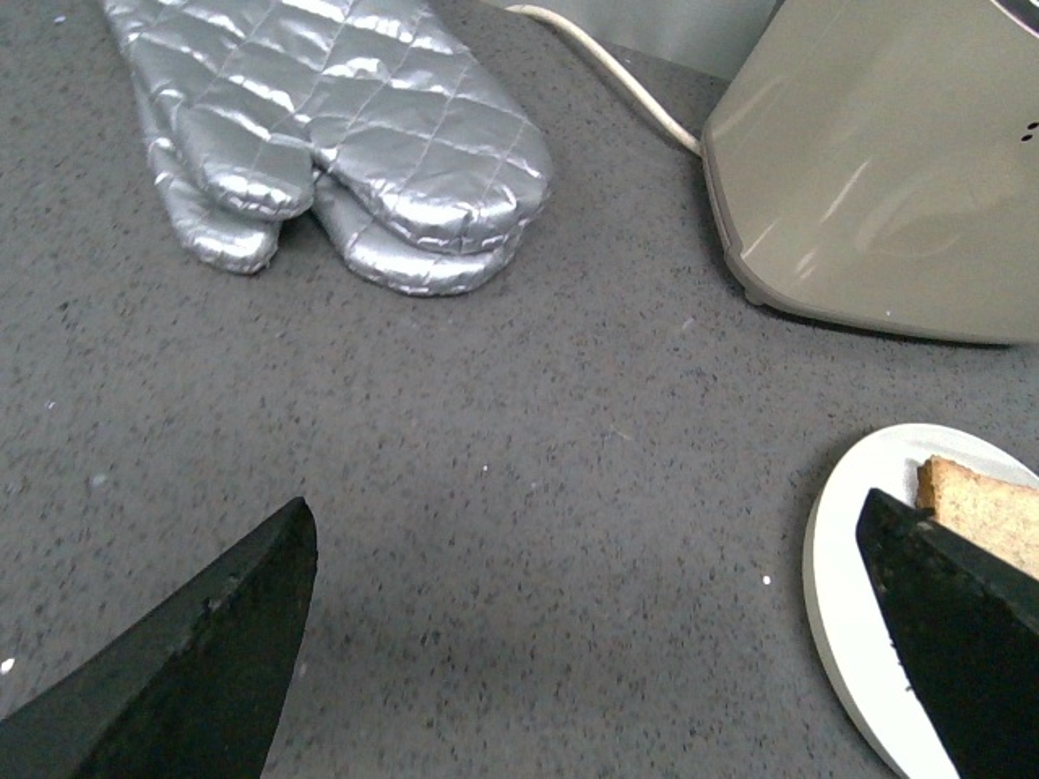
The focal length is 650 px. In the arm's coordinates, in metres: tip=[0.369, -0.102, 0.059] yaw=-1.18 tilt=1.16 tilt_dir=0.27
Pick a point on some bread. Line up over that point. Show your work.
Bread: at (994, 512)
Going straight down, the gripper lands at: (418, 705)
Offset right in the image ≈ 0.268 m
Offset up in the image ≈ 0.097 m
Image right, in the arm's axes = (cos(yaw), sin(yaw)) = (cos(-1.18), sin(-1.18)) = (0.381, -0.925)
Image up, in the arm's axes = (-sin(yaw), cos(yaw)) = (0.925, 0.381)
Move = offset right × image right + offset up × image up = 0.268 × (0.381, -0.925) + 0.097 × (0.925, 0.381) = (0.192, -0.211) m
New position = tip + move = (0.369, -0.102) + (0.192, -0.211) = (0.561, -0.313) m
Distance to move = √(0.192² + (-0.211)²) = 0.285 m
Already lined up (within 0.02 m)? 0.285 ≥ 0.02, so no
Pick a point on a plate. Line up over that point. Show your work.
Plate: at (893, 447)
Going straight down, the gripper lands at: (418, 705)
Offset right in the image ≈ 0.225 m
Offset up in the image ≈ 0.129 m
Image right, in the arm's axes = (cos(yaw), sin(yaw)) = (cos(-1.18), sin(-1.18)) = (0.381, -0.925)
Image up, in the arm's axes = (-sin(yaw), cos(yaw)) = (0.925, 0.381)
Move = offset right × image right + offset up × image up = 0.225 × (0.381, -0.925) + 0.129 × (0.925, 0.381) = (0.205, -0.159) m
New position = tip + move = (0.369, -0.102) + (0.205, -0.159) = (0.574, -0.261) m
Distance to move = √(0.205² + (-0.159)²) = 0.259 m
Already lined up (within 0.02 m)? 0.259 ≥ 0.02, so no
